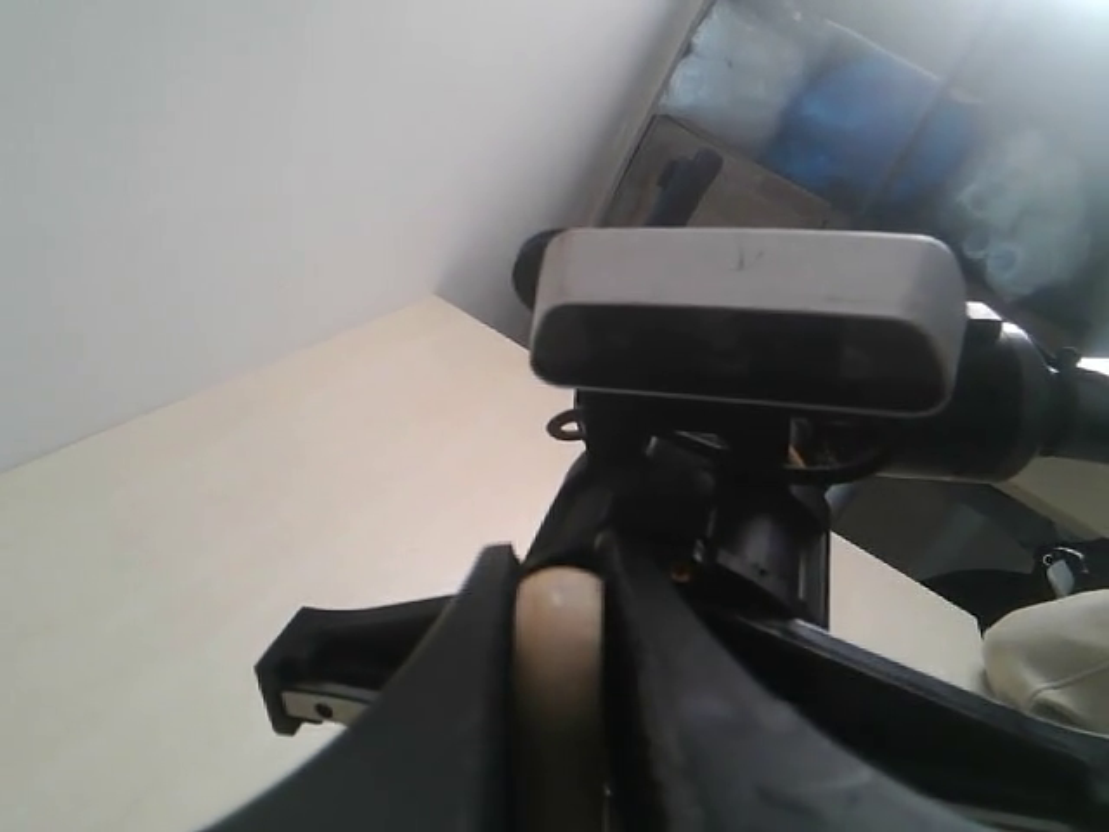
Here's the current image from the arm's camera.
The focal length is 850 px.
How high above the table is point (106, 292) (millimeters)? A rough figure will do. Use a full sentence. Measured up from the table, point (106, 292) is at 123 millimeters.
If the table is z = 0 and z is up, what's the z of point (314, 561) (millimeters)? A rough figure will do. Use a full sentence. Measured up from the table, point (314, 561) is at 0 millimeters.
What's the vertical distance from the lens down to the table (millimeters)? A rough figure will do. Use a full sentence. The lens's height over the table is 375 millimeters.
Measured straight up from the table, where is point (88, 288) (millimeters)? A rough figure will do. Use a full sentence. Measured up from the table, point (88, 288) is at 128 millimeters.
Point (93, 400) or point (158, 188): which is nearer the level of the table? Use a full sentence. The one that's lower is point (93, 400).
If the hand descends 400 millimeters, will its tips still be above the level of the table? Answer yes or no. No
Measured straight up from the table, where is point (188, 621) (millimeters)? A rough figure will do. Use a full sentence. Relative to the table, the height of point (188, 621) is 0 millimeters.
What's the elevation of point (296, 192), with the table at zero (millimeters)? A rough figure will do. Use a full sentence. Measured up from the table, point (296, 192) is at 177 millimeters.
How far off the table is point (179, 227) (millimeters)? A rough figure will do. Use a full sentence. Measured up from the table, point (179, 227) is at 161 millimeters.
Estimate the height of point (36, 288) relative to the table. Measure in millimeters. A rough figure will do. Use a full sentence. Measured up from the table, point (36, 288) is at 135 millimeters.
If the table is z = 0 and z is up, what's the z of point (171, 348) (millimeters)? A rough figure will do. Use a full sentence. Relative to the table, the height of point (171, 348) is 60 millimeters.
